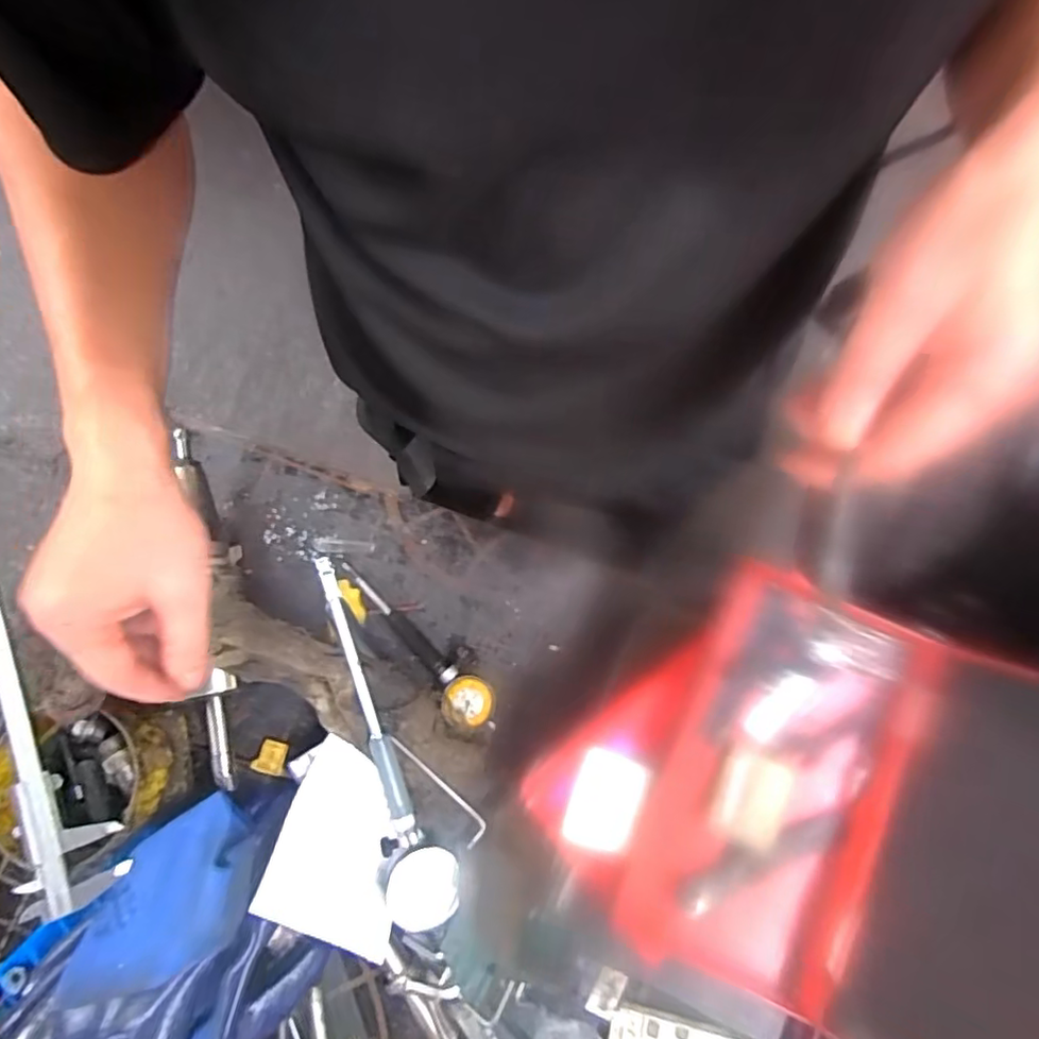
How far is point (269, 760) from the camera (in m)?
0.491
